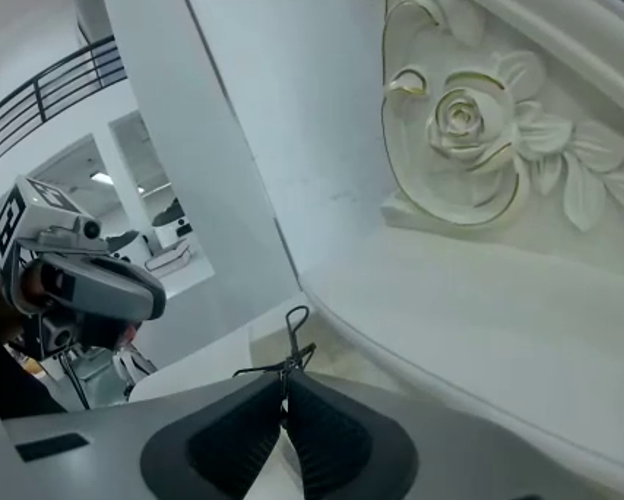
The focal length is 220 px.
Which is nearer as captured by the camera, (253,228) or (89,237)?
(89,237)

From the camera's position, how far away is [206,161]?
569mm

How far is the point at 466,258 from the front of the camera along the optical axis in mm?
160

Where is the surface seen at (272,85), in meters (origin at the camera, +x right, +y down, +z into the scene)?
(-0.070, -0.329, 0.382)

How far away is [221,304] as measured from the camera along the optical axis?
0.662m

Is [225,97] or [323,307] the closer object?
[323,307]

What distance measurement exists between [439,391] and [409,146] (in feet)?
0.610

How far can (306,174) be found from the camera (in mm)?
439

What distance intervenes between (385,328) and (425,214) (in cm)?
12.8

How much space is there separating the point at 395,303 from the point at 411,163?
0.129 m

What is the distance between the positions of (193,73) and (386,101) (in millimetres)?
644

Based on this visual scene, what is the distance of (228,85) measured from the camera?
0.530 meters

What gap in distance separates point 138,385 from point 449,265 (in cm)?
42.9

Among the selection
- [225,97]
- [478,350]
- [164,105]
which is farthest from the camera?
[225,97]

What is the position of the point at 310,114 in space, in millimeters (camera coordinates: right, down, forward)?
(2, -225, 340)

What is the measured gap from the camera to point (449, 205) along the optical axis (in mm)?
178

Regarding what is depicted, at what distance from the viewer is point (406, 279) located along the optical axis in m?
0.161

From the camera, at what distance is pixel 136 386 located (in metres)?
0.241

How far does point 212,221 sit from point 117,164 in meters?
2.391

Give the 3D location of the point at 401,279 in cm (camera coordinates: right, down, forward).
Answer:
(6.8, 2.2, 16.3)

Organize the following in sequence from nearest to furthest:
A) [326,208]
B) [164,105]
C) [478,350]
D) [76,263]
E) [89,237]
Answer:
[478,350]
[76,263]
[89,237]
[326,208]
[164,105]

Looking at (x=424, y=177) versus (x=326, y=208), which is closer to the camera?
(x=424, y=177)

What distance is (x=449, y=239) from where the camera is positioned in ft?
0.623
